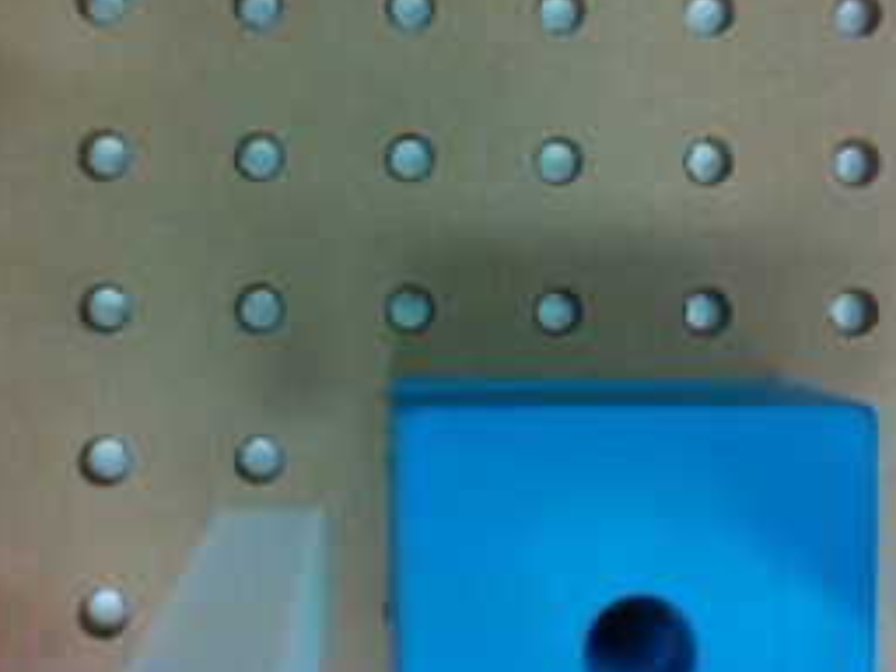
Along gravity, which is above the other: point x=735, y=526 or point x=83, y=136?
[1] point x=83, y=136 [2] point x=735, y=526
[2] point x=735, y=526

